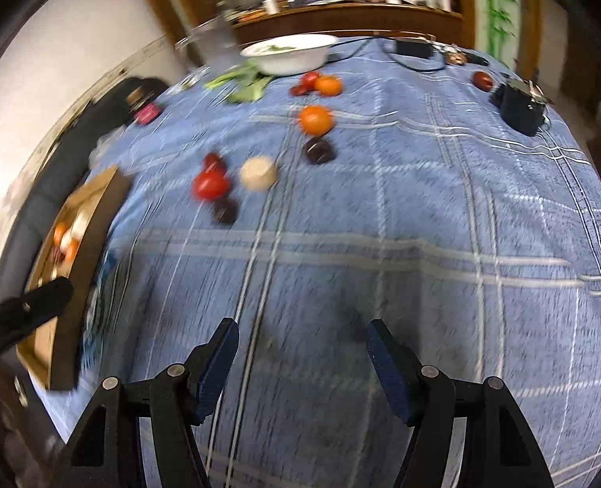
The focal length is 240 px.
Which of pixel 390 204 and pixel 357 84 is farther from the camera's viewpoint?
pixel 357 84

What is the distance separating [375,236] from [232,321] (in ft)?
0.333

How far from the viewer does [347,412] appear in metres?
0.102

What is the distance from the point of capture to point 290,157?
212 mm

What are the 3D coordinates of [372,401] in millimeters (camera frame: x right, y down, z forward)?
(38, 81, 102)

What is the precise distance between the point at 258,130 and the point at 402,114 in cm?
14.9

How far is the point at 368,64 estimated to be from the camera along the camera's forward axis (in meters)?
0.302

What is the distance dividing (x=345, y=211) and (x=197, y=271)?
0.389ft

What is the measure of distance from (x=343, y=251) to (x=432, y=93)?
0.804 feet

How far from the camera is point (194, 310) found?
0.156 metres

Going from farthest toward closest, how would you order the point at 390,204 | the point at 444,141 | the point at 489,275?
1. the point at 444,141
2. the point at 390,204
3. the point at 489,275

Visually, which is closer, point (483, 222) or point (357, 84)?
point (483, 222)

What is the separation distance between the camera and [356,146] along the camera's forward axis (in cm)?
19.8

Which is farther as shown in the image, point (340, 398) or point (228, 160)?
point (228, 160)

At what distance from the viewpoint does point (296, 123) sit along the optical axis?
234 mm

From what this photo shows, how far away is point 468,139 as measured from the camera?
177mm

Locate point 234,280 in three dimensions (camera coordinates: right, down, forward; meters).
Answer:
(-0.046, 0.025, 0.161)

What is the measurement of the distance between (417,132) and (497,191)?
0.304 feet

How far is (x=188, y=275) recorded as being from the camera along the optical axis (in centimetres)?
17.3

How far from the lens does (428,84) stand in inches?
9.41

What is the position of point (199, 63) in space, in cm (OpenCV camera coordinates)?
(-64.0, -117.6, 113.3)

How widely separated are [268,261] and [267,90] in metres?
0.286

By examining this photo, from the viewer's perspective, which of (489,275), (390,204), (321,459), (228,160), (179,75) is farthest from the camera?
(179,75)
